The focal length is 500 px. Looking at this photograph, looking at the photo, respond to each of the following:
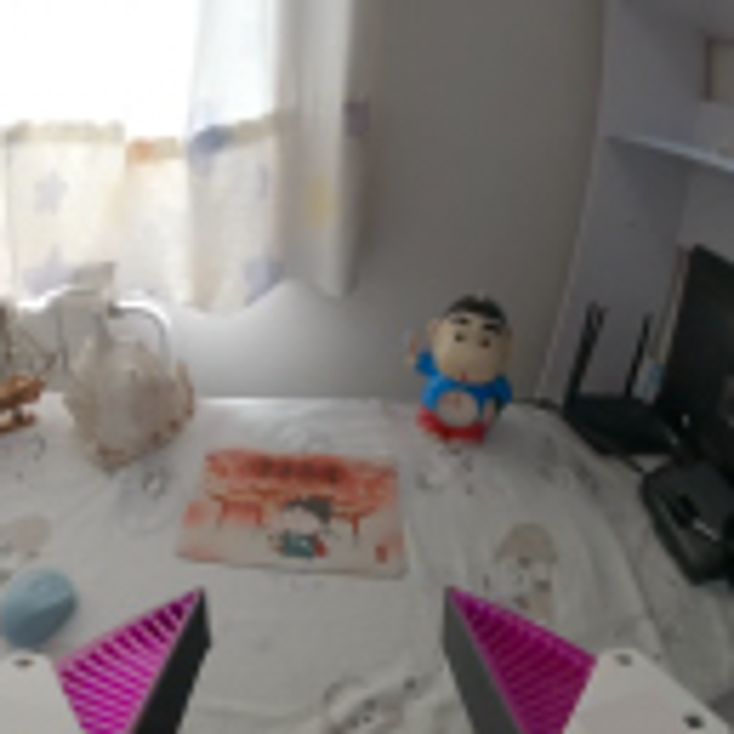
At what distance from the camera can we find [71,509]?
20.41 inches

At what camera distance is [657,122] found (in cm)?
78.8

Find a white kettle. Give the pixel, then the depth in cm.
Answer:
(105,367), 59.4 cm

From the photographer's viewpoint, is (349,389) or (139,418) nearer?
(139,418)

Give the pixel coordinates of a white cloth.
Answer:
(321, 628)

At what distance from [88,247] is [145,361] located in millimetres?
393

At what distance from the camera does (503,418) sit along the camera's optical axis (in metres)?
0.837

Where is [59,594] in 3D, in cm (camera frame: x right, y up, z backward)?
(-30.6, -22.3, -38.9)

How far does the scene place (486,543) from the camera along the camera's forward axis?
0.578 meters

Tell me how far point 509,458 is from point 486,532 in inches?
6.91

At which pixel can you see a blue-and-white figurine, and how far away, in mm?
[463,367], 675 mm

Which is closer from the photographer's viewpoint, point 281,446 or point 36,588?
point 36,588

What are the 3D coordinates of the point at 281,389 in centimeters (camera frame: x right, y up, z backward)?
(-18.0, -4.7, -104.6)

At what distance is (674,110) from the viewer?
77.4 cm

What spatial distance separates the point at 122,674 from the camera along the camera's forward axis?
8.7 centimetres

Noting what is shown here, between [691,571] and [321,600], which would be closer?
[321,600]

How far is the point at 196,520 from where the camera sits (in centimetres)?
54.6

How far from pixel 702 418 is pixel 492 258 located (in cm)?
50.4

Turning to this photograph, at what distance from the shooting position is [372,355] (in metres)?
1.031

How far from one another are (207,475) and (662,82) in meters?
1.108
